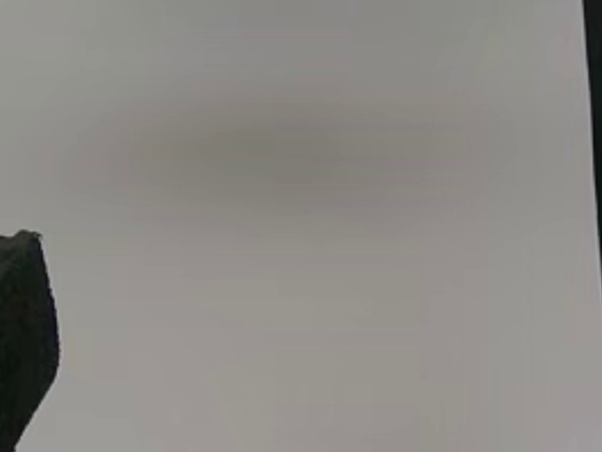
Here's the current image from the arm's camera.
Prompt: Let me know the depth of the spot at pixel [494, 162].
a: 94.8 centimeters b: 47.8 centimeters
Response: b: 47.8 centimeters

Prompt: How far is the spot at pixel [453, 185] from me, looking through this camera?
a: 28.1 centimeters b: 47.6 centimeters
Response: b: 47.6 centimeters

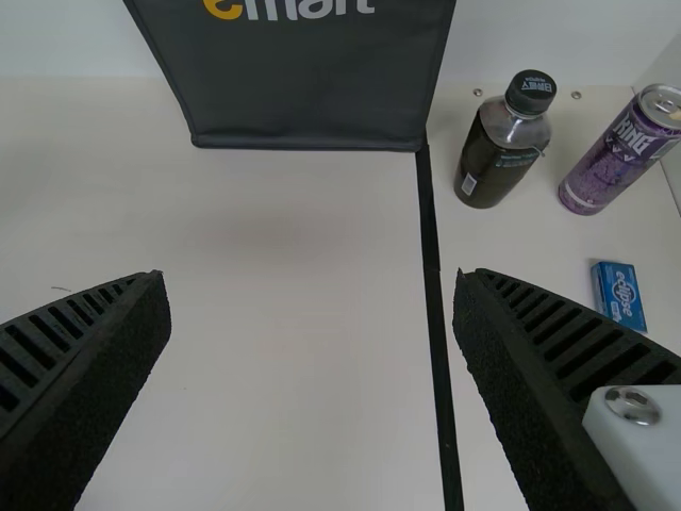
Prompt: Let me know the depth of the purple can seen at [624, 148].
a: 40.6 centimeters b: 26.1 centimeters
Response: a: 40.6 centimeters

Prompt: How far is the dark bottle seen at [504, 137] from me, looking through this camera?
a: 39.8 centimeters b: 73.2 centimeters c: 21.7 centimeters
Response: a: 39.8 centimeters

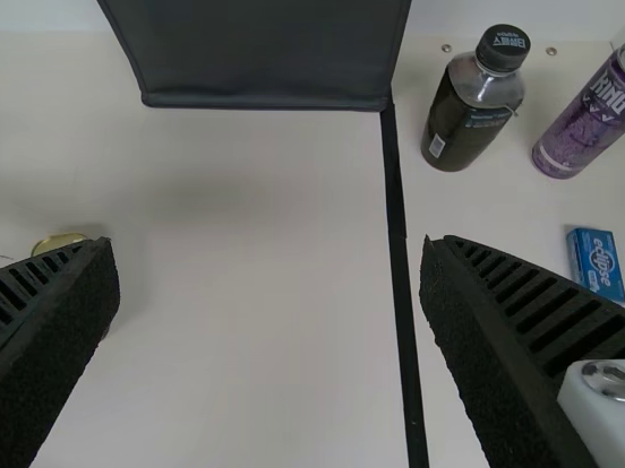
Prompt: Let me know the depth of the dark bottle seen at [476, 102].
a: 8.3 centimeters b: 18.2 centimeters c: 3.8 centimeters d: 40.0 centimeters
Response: d: 40.0 centimeters

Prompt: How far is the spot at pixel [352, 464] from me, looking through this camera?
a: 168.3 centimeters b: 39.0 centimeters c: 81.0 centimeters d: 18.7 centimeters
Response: b: 39.0 centimeters

